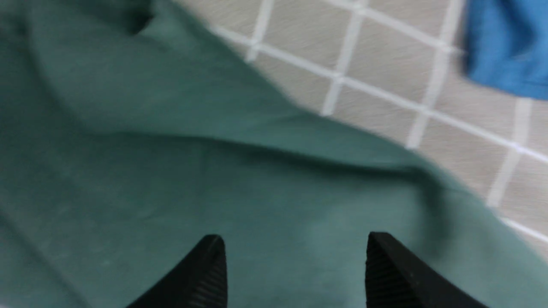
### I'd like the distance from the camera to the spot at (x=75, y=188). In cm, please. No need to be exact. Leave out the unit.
20

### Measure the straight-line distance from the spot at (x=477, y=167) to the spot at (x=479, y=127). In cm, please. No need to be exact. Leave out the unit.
2

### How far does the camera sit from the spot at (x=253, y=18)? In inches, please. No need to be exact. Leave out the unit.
9

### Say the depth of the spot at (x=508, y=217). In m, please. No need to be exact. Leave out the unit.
0.21

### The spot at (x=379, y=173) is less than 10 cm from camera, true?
No.

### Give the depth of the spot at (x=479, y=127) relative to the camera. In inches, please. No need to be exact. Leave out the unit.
8

